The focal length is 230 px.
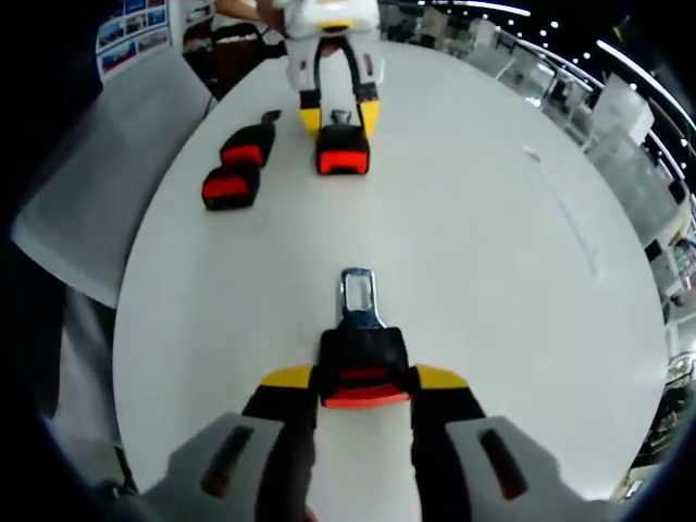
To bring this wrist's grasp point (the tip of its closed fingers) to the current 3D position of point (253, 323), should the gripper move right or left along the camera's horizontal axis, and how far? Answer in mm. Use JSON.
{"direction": "left", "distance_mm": 74}

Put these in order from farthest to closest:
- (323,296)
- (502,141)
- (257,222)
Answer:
(502,141), (257,222), (323,296)

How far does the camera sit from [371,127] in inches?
8.64

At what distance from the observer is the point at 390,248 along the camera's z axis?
0.598 feet

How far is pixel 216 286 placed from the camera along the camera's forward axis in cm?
15.5

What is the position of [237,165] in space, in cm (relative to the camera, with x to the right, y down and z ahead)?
(-10.8, -9.2, 17.7)

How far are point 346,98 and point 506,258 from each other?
0.352 metres

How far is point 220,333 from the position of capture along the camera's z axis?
0.140 meters

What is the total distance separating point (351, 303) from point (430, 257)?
0.075 metres

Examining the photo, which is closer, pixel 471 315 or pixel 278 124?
pixel 471 315

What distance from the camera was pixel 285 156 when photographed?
0.231m

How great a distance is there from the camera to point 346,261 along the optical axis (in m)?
0.174

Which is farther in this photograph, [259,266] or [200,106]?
[200,106]

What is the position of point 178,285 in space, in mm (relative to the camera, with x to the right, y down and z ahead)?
(-148, 16, 152)

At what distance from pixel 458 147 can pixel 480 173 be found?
0.057m

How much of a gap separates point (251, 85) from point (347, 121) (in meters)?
0.338

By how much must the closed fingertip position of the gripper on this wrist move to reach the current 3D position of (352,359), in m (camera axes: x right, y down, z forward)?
(-0.005, -0.015, -0.015)

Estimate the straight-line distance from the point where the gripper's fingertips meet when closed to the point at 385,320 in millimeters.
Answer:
42

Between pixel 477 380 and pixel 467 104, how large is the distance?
542 millimetres

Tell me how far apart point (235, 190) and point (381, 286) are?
5.64 inches

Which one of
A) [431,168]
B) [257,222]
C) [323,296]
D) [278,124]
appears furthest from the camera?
[278,124]

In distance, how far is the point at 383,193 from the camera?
0.693 ft

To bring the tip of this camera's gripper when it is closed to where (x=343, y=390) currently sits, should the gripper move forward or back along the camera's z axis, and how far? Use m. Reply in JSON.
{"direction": "back", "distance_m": 0.022}

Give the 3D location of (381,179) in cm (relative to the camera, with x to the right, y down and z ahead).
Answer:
(2.6, -8.7, 22.0)

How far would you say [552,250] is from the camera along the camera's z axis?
20.2 cm

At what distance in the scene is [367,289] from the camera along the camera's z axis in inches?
6.48

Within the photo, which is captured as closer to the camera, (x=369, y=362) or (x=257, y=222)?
(x=369, y=362)
